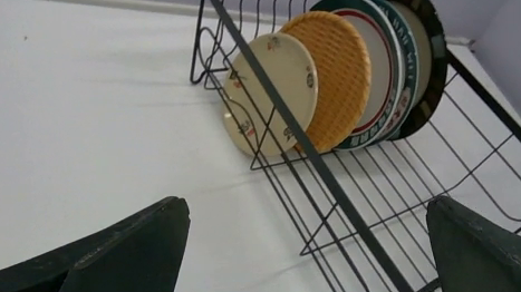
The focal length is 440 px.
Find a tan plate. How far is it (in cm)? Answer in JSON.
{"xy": [333, 41], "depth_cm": 52.8}
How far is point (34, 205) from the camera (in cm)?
40.6
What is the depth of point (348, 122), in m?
0.51
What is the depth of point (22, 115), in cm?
45.8
